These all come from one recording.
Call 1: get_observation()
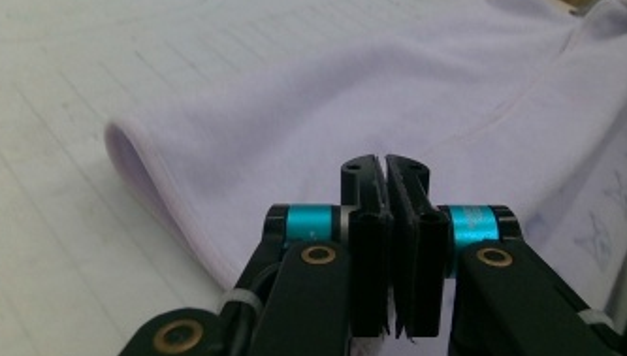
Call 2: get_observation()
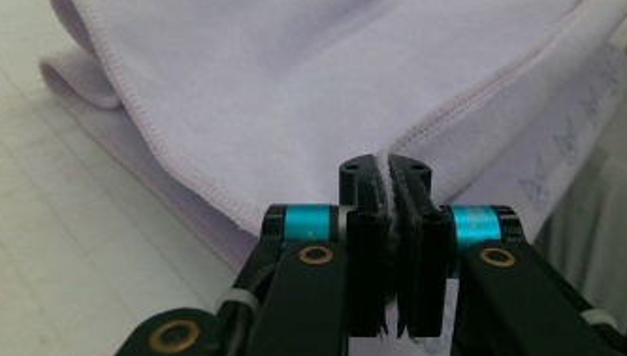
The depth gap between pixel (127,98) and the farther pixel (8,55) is 0.065 m.
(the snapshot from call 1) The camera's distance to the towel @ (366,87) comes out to 0.246 m.
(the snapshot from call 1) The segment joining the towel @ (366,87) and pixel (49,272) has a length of 0.181 m.
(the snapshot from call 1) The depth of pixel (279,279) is 0.066 m.
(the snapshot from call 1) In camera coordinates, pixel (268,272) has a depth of 0.074 m.
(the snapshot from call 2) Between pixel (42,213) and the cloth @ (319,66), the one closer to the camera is pixel (42,213).
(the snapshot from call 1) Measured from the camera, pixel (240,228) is 0.165 m away.
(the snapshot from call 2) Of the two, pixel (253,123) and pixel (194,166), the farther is pixel (253,123).
